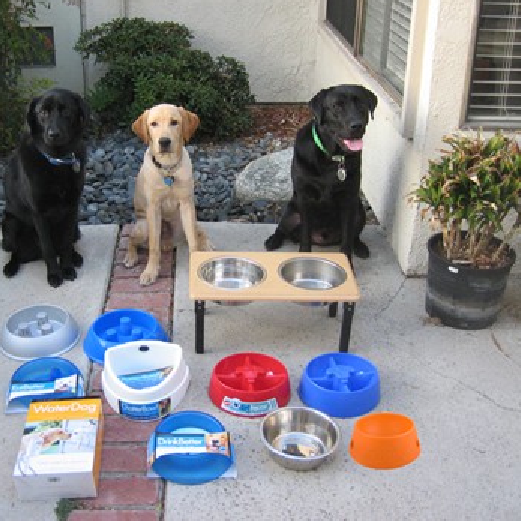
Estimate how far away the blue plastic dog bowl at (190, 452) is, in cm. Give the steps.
Edges: (147, 449), (233, 449)
True size: about 33.3 cm
Size in pixels = 233 - 147 = 86 px
Focal length: about 750 px
Depth = focal length * true size / size in pixels = 750 * 33.3 / 86 = 290.4 cm
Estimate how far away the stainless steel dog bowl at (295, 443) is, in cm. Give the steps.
Edges: (261, 439), (340, 439)
True size: about 32.6 cm
Size in pixels = 340 - 261 = 79 px
Depth = focal length * true size / size in pixels = 750 * 32.6 / 79 = 309.5 cm
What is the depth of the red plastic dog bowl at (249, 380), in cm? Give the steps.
Edges: (208, 387), (291, 387)
True size: about 36.7 cm
Size in pixels = 291 - 208 = 83 px
Depth = focal length * true size / size in pixels = 750 * 36.7 / 83 = 331.6 cm
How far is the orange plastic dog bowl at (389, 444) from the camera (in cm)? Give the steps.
Edges: (348, 447), (421, 447)
True size: about 28.6 cm
Size in pixels = 421 - 348 = 73 px
Depth = focal length * true size / size in pixels = 750 * 28.6 / 73 = 293.8 cm
